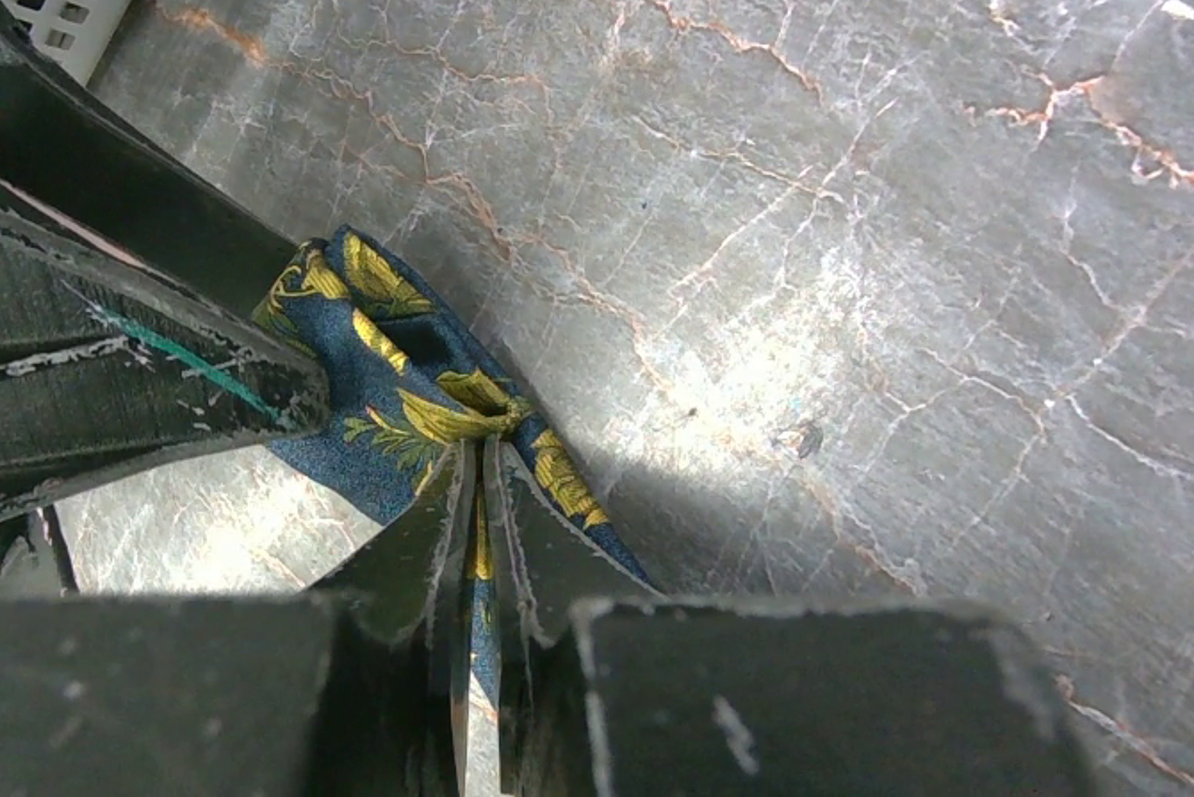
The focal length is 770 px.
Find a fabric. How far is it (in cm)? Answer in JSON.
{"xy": [423, 387], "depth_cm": 14.2}
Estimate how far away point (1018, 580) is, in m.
0.106
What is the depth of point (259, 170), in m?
0.214
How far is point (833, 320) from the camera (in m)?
0.123
